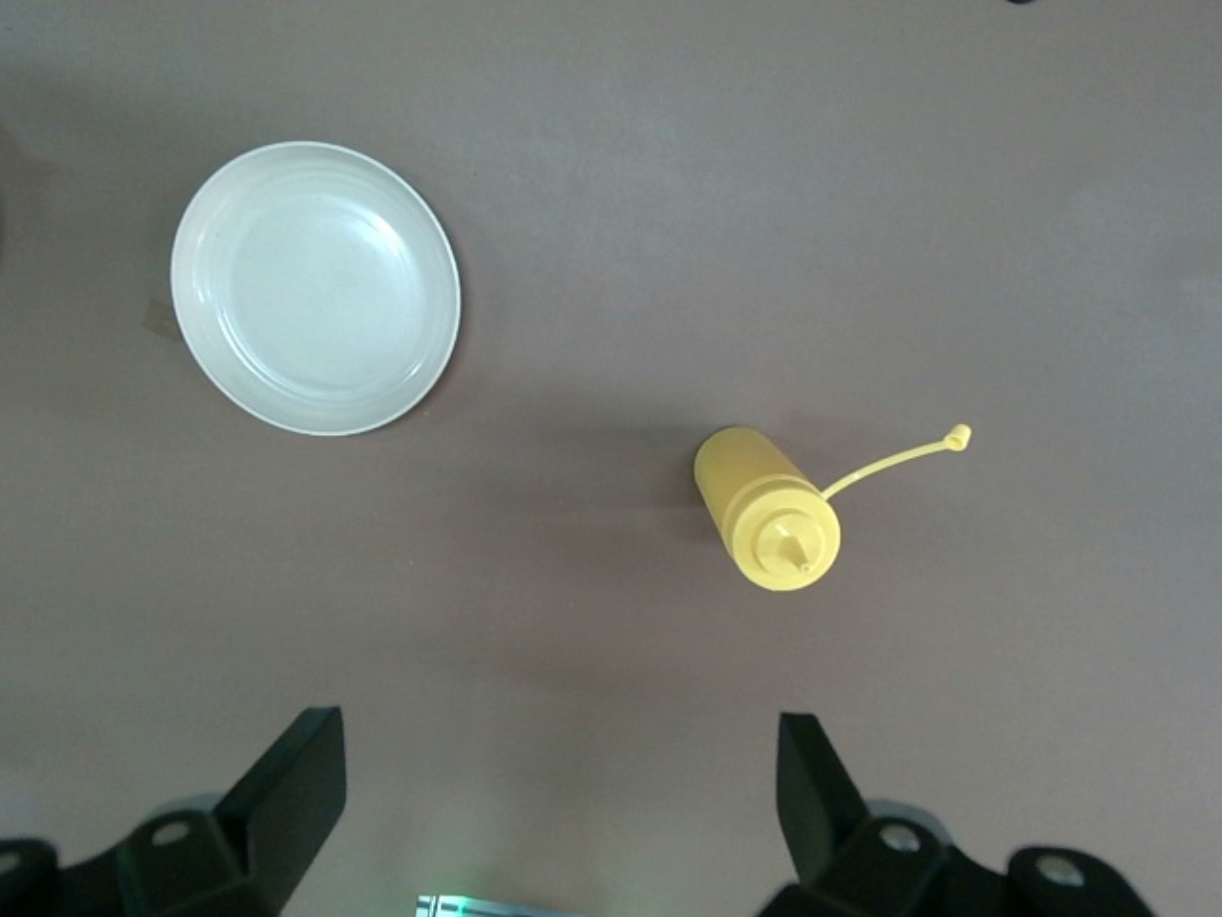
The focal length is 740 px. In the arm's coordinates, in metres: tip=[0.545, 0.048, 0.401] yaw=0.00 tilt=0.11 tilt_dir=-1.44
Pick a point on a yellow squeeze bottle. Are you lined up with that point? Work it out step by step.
Yellow squeeze bottle: at (778, 524)
Where the gripper would land: (588, 423)
Offset right in the picture ≈ 0.105 m
Offset up in the picture ≈ -0.028 m
Picture right, in the arm's axes = (cos(yaw), sin(yaw)) = (cos(0.00), sin(0.00)) = (1.000, 0.000)
Picture up, in the arm's axes = (-sin(yaw), cos(yaw)) = (0.000, 1.000)
Move = offset right × picture right + offset up × picture up = 0.105 × (1.000, 0.000) + (-0.028) × (0.000, 1.000) = (0.105, -0.028) m
Goal = tip + move = (0.545, 0.048) + (0.105, -0.028) = (0.650, 0.020) m
Length of the move = √(0.105² + (-0.028)²) = 0.109 m
Lined up (within 0.02 m)? 0.109 ≥ 0.02, so no
